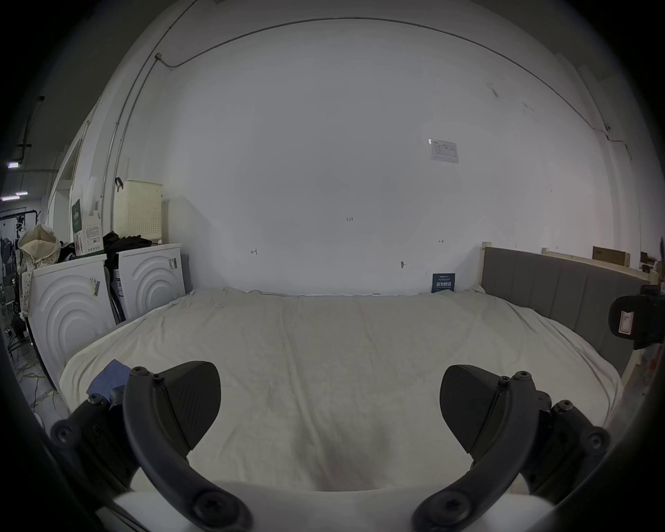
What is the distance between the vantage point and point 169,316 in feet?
2.34

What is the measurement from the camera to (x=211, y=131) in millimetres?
1146

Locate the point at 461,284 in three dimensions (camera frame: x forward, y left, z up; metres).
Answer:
(1.201, -0.908, -0.124)

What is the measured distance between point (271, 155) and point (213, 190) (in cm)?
51.7

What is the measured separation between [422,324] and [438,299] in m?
0.37

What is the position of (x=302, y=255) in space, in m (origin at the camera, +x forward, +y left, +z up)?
(1.253, 0.197, 0.077)

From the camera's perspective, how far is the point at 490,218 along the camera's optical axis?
110.8 cm

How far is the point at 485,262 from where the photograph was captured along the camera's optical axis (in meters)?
1.06

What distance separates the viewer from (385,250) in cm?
121.1

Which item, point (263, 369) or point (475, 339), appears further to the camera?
point (475, 339)

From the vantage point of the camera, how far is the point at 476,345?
0.52 meters

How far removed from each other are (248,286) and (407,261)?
1.09m

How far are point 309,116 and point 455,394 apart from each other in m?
1.52

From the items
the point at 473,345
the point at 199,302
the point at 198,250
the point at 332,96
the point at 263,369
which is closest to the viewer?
the point at 263,369

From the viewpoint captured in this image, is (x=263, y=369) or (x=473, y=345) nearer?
(x=263, y=369)

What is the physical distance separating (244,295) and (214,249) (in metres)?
0.50

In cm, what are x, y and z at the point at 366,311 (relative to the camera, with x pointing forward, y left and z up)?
(90.0, -15.6, -20.7)

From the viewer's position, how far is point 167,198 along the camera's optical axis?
126.8cm

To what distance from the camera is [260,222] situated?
1.24 metres

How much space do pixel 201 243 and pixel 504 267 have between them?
205.9cm

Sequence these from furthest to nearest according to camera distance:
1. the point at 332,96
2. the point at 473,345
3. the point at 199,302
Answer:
the point at 332,96
the point at 199,302
the point at 473,345

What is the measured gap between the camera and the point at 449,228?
3.787 feet

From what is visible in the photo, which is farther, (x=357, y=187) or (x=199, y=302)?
(x=357, y=187)
